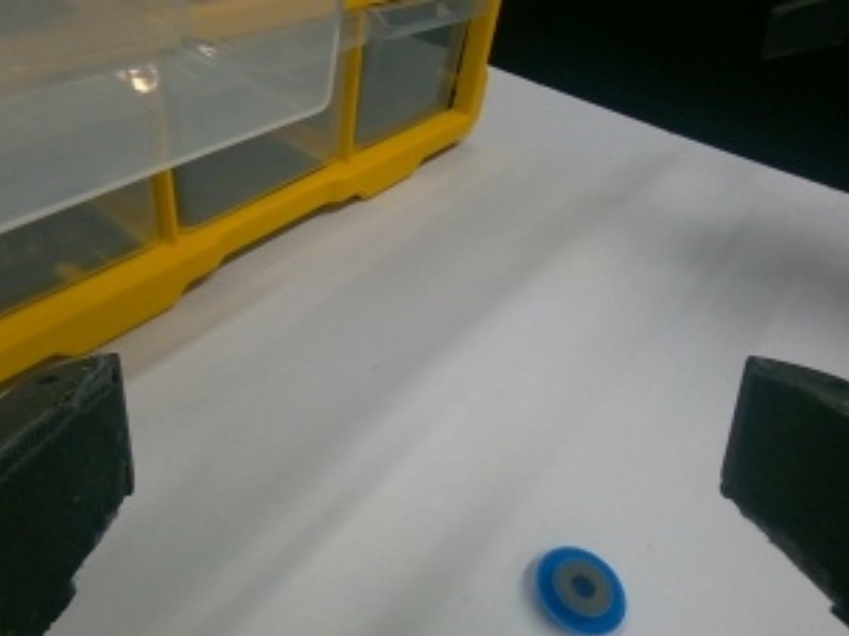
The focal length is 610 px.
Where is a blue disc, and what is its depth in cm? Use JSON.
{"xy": [581, 592], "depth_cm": 19.5}
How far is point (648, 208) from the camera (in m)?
0.41
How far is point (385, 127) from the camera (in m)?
0.37
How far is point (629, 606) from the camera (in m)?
0.20
